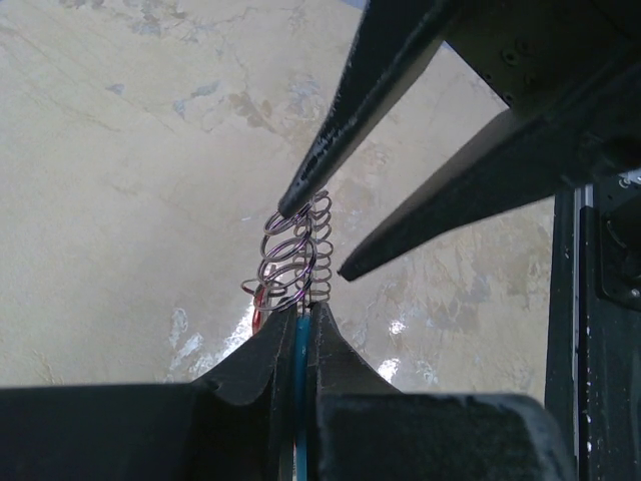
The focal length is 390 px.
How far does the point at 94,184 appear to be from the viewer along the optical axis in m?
0.364

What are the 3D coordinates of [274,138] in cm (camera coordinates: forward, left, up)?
(43.7, 5.8, 11.7)

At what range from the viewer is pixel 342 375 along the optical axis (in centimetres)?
8.0

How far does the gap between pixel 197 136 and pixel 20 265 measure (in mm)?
200

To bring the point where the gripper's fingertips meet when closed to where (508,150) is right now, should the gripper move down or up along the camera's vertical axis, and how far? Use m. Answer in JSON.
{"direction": "up", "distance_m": 0.044}

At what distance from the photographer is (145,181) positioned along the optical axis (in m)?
0.376

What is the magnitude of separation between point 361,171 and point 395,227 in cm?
34.4

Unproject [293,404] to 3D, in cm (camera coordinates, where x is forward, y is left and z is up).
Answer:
(10.7, 0.9, -4.4)

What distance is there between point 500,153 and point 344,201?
33.5 centimetres

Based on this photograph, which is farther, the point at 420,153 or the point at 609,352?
the point at 420,153

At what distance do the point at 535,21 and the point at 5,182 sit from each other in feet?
1.385

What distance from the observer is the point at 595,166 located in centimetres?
7.5

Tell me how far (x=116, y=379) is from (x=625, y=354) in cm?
47.5

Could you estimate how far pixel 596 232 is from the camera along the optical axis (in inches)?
18.44

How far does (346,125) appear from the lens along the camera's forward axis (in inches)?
3.81

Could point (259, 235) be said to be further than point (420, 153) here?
No

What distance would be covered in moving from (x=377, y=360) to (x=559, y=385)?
0.598ft

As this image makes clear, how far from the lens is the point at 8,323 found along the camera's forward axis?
0.294 metres

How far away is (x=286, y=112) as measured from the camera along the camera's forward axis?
46.1 centimetres

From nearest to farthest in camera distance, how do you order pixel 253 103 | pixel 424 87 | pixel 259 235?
pixel 259 235 < pixel 253 103 < pixel 424 87

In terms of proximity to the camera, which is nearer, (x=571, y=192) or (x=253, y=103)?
(x=253, y=103)

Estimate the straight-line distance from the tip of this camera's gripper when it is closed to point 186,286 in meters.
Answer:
0.220

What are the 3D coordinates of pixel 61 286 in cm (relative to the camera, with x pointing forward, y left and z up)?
(31.4, 21.6, -3.4)

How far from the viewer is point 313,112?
1.543 feet

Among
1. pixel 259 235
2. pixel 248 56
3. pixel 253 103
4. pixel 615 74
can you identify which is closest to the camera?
pixel 615 74

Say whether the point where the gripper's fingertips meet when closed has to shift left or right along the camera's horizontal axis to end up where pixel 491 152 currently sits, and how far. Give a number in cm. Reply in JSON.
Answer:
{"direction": "right", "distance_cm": 4.4}

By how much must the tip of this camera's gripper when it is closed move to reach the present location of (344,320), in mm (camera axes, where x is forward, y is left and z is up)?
(204, -24, -44)
